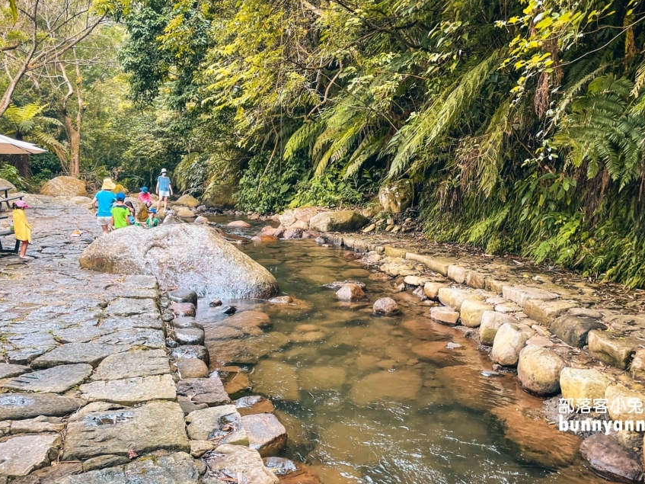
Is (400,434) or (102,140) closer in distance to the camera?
(400,434)

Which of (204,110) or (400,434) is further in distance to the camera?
(204,110)

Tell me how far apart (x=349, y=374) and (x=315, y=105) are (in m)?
7.91

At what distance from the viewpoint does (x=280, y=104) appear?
1037 cm

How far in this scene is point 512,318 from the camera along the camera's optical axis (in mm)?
4546

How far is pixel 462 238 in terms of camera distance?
24.2 ft

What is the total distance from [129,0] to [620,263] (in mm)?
10797

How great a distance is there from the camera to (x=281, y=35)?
860 centimetres

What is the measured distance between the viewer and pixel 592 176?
4.39 metres

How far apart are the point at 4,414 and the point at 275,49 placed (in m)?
7.89

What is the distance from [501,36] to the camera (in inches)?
257

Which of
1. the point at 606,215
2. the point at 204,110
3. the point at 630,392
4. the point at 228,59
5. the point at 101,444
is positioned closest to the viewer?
the point at 101,444

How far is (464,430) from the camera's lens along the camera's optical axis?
3354 millimetres

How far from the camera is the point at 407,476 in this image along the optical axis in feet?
9.45

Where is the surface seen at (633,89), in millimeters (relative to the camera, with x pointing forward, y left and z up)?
(3919, -2506, 1224)

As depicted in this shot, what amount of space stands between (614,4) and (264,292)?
4.87 meters

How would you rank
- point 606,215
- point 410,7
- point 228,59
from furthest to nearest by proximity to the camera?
point 228,59 → point 410,7 → point 606,215

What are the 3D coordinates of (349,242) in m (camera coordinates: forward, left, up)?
(9.19, -0.52, 0.00)

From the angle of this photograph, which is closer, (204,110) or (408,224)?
(408,224)

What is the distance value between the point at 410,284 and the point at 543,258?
5.42ft

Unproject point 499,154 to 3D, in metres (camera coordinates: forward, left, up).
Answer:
(5.82, -2.11, 1.05)

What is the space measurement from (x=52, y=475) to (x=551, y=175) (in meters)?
5.48

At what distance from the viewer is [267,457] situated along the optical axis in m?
2.92
